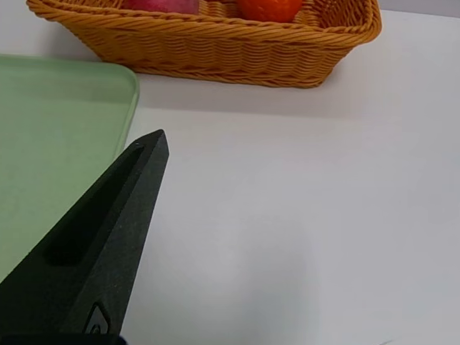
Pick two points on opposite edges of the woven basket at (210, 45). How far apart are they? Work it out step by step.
Physical size ~ 28.3 cm
Edge pixels: (32, 10), (378, 10)
Size in pixels = 378 - 32 = 346 px
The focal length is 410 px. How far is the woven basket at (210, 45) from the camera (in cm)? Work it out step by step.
Depth = focal length * physical size / size in pixels = 410 * 28.3 / 346 = 33.5 cm
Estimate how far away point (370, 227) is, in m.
0.32
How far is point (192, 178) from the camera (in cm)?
33.3
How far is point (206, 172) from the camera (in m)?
0.34
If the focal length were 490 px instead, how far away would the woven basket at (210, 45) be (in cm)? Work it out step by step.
Depth = focal length * physical size / size in pixels = 490 * 28.3 / 346 = 40.1 cm
